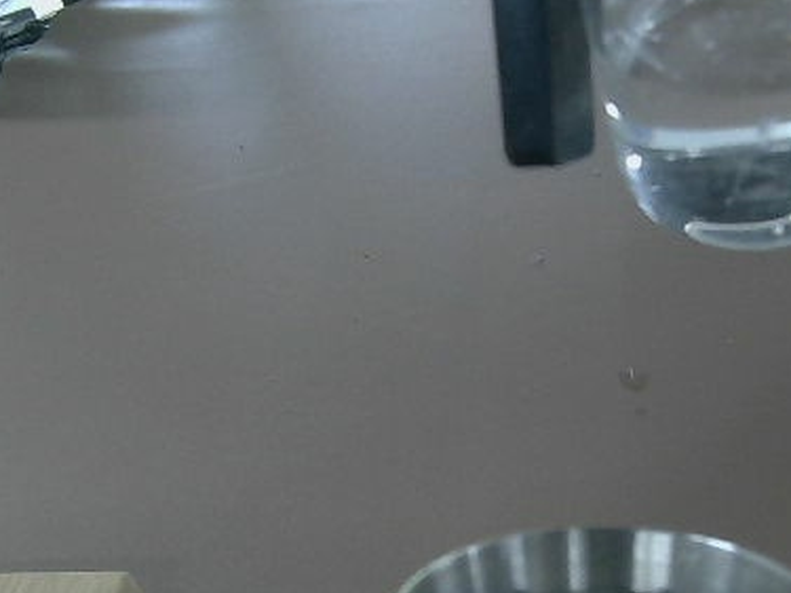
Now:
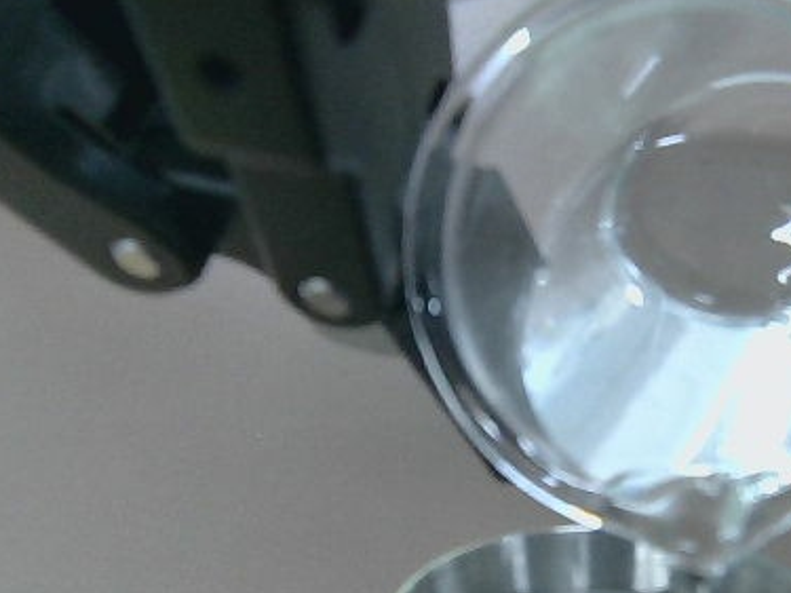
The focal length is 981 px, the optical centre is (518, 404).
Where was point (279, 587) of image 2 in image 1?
[295, 524]
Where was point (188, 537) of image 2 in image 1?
[202, 476]
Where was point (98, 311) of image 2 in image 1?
[103, 258]
